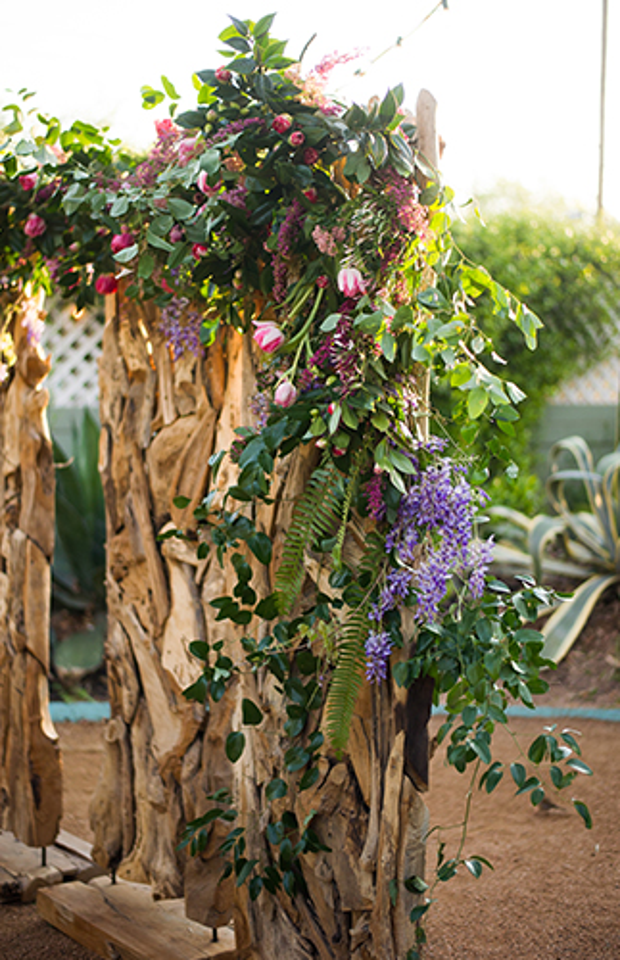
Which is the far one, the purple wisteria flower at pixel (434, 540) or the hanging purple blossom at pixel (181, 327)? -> the hanging purple blossom
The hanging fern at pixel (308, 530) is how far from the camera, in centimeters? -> approximately 232.2 centimeters
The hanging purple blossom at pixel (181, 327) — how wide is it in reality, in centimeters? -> approximately 8.3 centimeters
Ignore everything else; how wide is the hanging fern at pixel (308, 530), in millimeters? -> approximately 66 millimeters
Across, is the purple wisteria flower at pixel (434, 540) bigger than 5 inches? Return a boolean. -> true
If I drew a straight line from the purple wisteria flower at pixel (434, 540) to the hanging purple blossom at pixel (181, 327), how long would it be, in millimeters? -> approximately 783 millimeters
